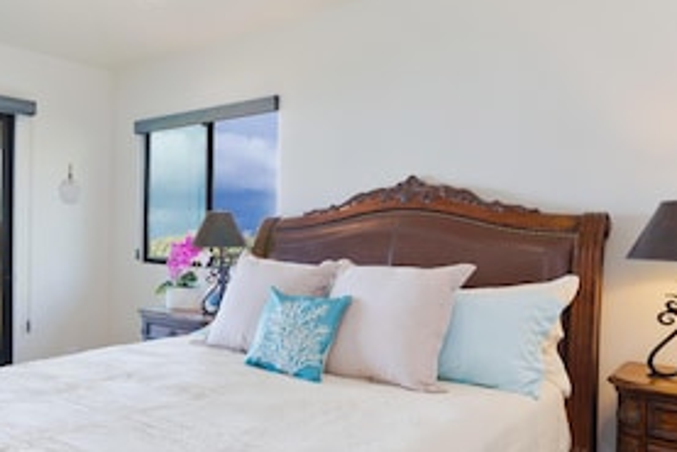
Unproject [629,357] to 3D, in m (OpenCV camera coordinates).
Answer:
(1.20, 0.57, 2.82)

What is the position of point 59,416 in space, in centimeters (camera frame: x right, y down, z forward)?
(-81, 55, 162)

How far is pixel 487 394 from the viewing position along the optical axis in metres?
2.21

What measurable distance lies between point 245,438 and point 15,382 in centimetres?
94

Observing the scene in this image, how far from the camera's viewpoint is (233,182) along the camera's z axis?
13.6ft

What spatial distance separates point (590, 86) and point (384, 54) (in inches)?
41.7

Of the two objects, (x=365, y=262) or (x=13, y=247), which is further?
(x=13, y=247)

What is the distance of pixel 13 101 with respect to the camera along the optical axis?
4048mm

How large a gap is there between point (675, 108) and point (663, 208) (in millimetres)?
558

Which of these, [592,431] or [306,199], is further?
[306,199]

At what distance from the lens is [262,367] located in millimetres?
2368

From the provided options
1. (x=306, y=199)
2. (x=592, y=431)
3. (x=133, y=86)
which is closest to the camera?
(x=592, y=431)

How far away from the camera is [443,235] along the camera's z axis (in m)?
3.01

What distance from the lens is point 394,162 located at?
3383 millimetres

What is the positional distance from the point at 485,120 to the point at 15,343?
3537 millimetres

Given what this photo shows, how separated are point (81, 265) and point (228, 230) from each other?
1.77 meters

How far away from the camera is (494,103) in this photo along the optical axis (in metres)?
3.12

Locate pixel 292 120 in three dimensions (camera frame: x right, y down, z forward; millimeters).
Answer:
(-328, -646, 3753)

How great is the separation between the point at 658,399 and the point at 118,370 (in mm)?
1975

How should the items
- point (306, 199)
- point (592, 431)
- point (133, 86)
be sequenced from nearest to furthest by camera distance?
point (592, 431), point (306, 199), point (133, 86)

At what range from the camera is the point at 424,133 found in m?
3.31

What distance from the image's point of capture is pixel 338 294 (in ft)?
8.51

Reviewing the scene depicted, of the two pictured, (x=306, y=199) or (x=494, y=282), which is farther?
(x=306, y=199)
